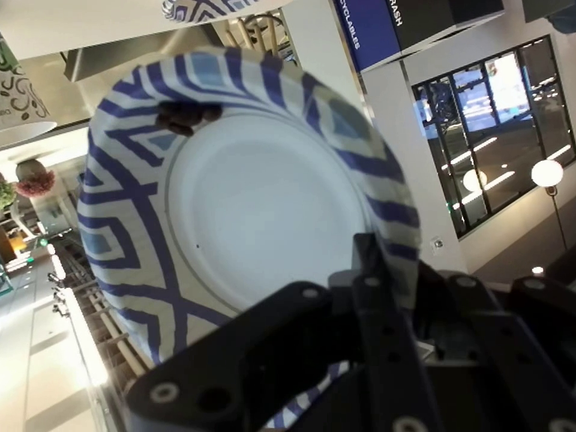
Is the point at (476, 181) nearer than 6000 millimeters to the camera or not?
yes

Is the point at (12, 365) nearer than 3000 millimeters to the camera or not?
no

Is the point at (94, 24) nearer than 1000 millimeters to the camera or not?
yes

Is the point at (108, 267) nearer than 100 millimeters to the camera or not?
no

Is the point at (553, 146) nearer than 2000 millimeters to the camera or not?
no

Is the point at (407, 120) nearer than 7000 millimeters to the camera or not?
yes

